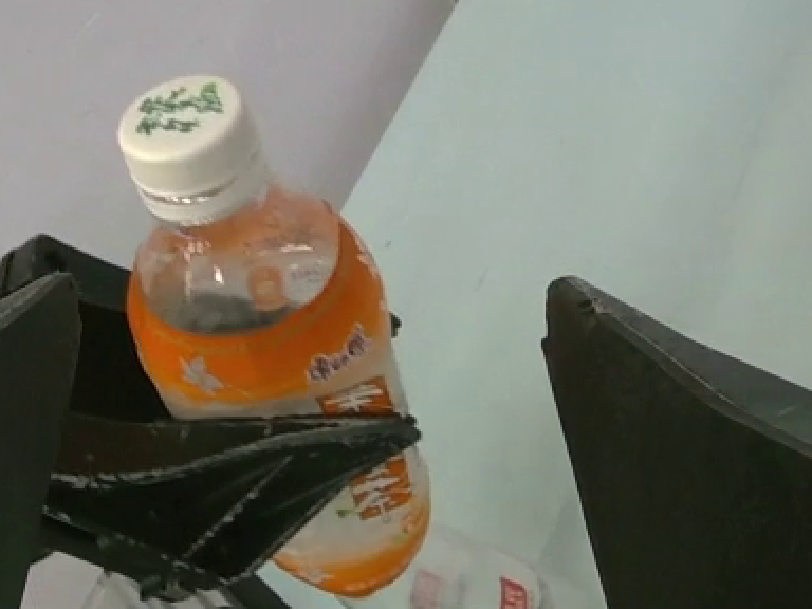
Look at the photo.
After a horizontal flip of the picture, which one should I tell a viewer is the leftmost, the white cap at (187, 134) or the bottle at (468, 603)? the bottle
If the true camera distance of the white cap at (187, 134) were mistakenly recorded as the distance of the bottle at (468, 603), would the recorded value for the bottle at (468, 603) be too low or too high? too low
To stop the orange-white label at (322, 360) from being pushed sideways into the white cap at (187, 134), which side of the orange-white label at (322, 360) should a stopper go on, left or right, as the camera sees it? left
Suppose a detector swapped the horizontal pixel positions of the bottle at (468, 603) and the orange-white label at (322, 360), with x growing rightward. Would the x-value it gives the orange-white label at (322, 360) be too large or too small? too large
If the bottle at (468, 603) were perfectly sharp in this shot, would any blur on the white cap at (187, 134) come from it being in front of the focus or behind the focus? in front of the focus
